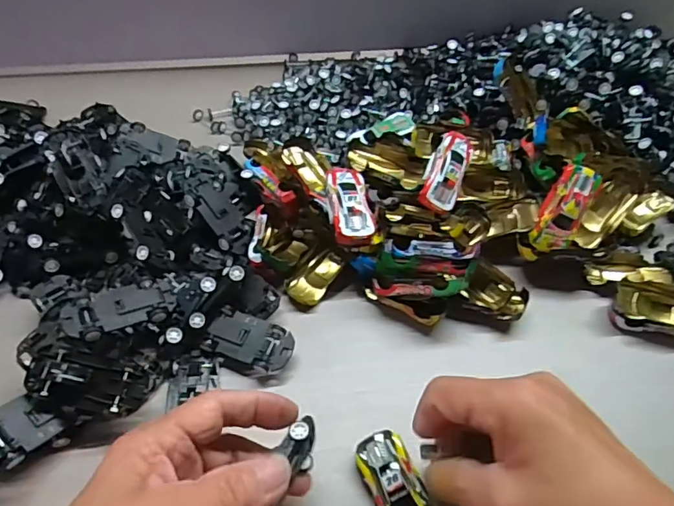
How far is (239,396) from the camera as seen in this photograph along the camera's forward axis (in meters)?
0.255

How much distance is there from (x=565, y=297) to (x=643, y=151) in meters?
0.164

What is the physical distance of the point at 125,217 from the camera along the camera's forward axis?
357 mm

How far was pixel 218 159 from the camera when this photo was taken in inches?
16.43

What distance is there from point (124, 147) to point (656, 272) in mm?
413

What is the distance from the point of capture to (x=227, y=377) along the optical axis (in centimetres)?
32.3

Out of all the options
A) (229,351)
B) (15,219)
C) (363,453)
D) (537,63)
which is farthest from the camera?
(537,63)

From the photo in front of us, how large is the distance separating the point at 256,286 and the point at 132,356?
3.49 inches

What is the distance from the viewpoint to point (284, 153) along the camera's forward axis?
1.321 feet

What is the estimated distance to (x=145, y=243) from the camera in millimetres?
349

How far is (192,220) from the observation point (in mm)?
377

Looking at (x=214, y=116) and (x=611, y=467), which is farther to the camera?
(x=214, y=116)

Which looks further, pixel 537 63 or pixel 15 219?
pixel 537 63

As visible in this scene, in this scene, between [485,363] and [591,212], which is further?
[591,212]

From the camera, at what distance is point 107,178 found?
15.39 inches

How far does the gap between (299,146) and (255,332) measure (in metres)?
0.157

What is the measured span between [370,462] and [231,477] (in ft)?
0.309

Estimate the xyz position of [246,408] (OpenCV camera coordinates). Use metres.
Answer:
(-0.045, 0.077, 0.255)

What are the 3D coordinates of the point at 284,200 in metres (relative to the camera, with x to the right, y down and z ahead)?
(-0.041, -0.041, 0.398)

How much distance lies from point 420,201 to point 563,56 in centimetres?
19.9

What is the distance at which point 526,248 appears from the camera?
370 mm

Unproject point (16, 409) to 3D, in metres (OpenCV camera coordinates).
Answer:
(-0.173, 0.084, 0.278)

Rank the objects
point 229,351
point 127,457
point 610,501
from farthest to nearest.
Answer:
1. point 229,351
2. point 127,457
3. point 610,501
